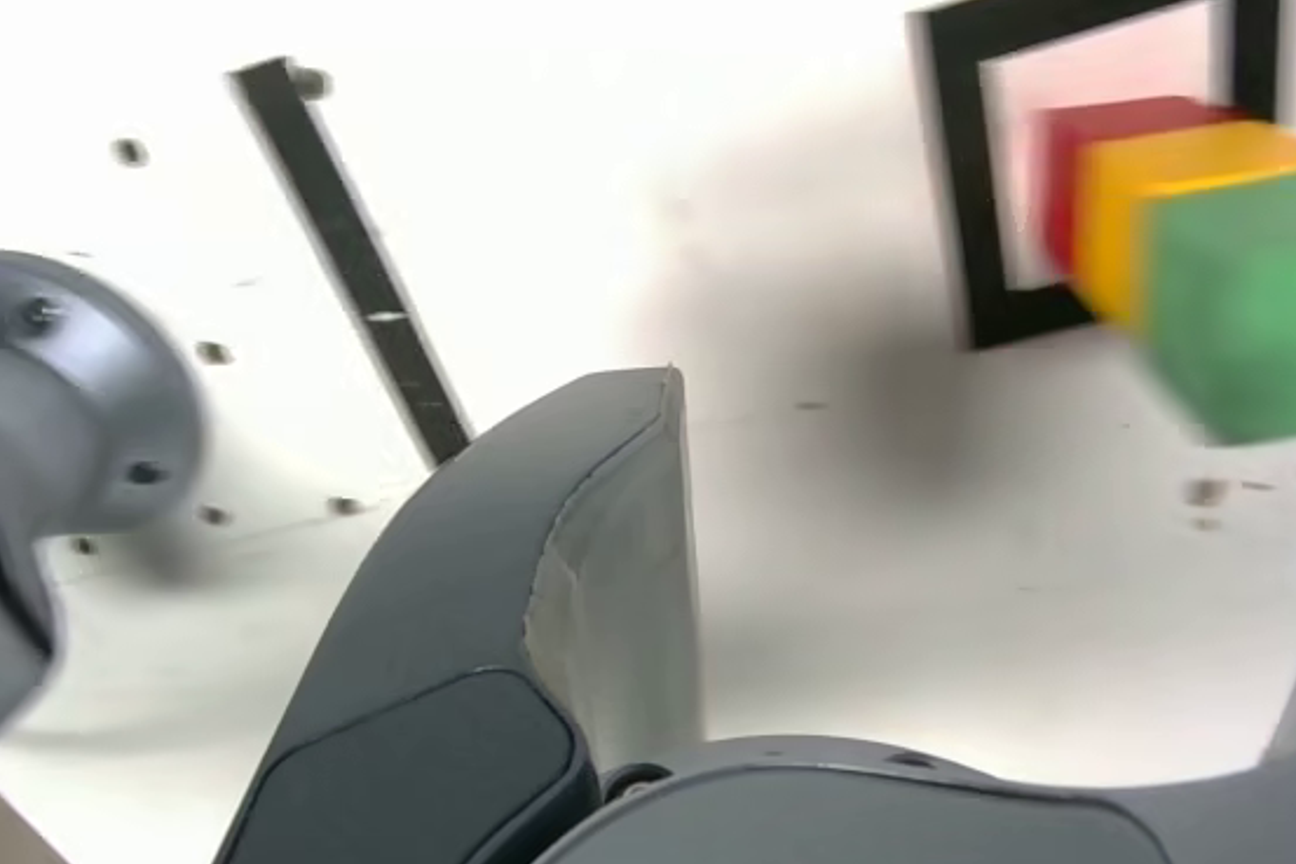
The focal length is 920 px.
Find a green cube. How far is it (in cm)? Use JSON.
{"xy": [1292, 279], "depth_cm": 16.4}
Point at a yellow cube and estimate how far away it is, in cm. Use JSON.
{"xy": [1126, 174], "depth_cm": 20.9}
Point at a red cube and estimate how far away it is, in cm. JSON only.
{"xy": [1072, 127], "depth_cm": 24.3}
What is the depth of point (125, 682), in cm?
39.2
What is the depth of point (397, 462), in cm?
32.9
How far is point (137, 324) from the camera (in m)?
0.299
